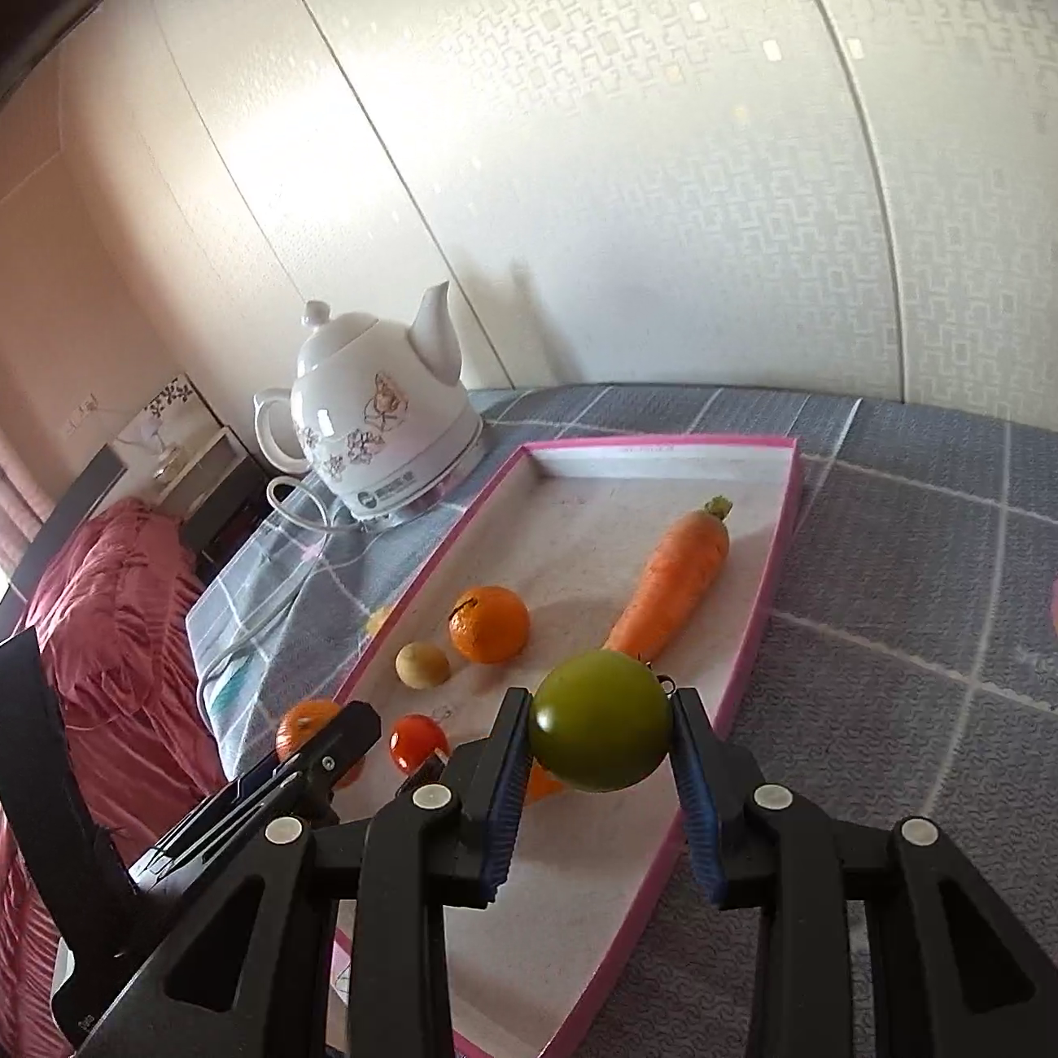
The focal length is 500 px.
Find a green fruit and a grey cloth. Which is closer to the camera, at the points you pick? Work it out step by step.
Green fruit: pixel (599, 714), depth ≈ 10.3 cm
Grey cloth: pixel (915, 677), depth ≈ 16.4 cm
Depths: 10.3 < 16.4
Answer: green fruit
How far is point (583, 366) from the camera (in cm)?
43.3
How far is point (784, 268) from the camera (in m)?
0.259
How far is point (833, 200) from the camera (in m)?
0.203
